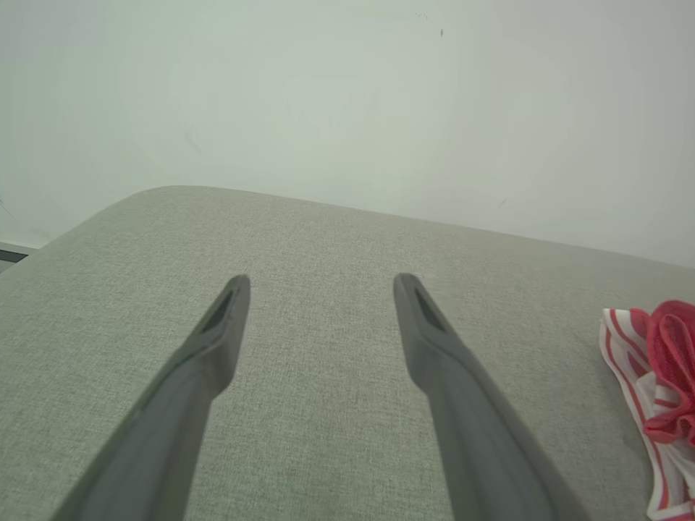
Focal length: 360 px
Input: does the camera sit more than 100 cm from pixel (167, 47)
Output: no
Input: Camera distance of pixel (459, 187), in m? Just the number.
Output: 0.664
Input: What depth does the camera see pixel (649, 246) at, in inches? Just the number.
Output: 27.6
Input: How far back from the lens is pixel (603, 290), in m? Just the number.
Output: 0.388
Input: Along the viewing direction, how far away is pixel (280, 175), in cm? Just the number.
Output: 65.9
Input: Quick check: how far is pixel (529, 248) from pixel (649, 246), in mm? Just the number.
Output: 423
